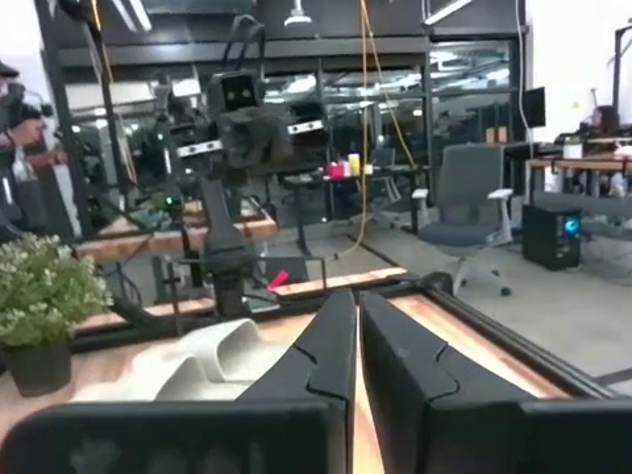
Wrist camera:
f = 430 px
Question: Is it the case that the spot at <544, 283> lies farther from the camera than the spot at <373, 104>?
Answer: no

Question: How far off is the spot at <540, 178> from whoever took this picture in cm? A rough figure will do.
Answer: Roughly 395 cm.

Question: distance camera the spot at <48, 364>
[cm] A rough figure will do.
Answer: It's roughly 59 cm from the lens.

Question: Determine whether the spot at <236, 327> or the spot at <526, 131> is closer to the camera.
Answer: The spot at <236, 327> is closest.

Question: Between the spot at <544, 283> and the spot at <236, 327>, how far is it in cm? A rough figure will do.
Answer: That's roughly 333 cm.

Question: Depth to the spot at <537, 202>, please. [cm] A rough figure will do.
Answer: Roughly 374 cm from the viewpoint.

